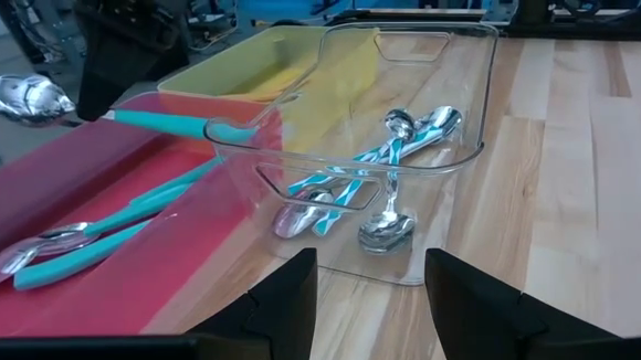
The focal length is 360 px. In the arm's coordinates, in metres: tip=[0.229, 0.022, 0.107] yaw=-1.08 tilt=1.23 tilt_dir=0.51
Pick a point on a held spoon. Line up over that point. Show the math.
Held spoon: pixel (25, 101)
Where the gripper would land: below the image
Error right in the image: about -0.230 m
Error up in the image: about 0.166 m
Image right, in the arm's axes = (cos(yaw), sin(yaw)) = (cos(-1.08), sin(-1.08)) = (0.471, -0.882)
Image up, in the arm's axes = (-sin(yaw), cos(yaw)) = (0.882, 0.471)
Move = error right * image right + error up * image up = -0.230 * (0.471, -0.882) + 0.166 * (0.882, 0.471) = (0.038, 0.281) m
New position = tip + move = (0.229, 0.022) + (0.038, 0.281) = (0.267, 0.303) m
Length of the move = sqrt(0.038^2 + 0.281^2) = 0.284 m
Already lined up (within 0.02 m)? 0.284 >= 0.02, so no
